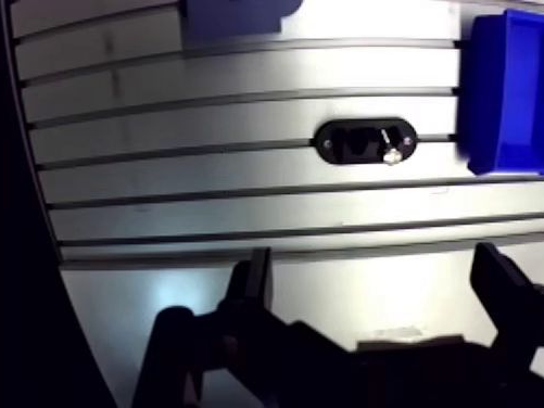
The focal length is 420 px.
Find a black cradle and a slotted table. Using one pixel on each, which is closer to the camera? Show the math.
Black cradle: at (342, 142), depth ≈ 39.9 cm
Slotted table: at (190, 200), depth ≈ 44.0 cm
Depths: 39.9 < 44.0
Answer: black cradle
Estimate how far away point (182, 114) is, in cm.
40.2
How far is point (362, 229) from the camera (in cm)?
46.3
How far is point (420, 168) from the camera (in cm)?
43.2
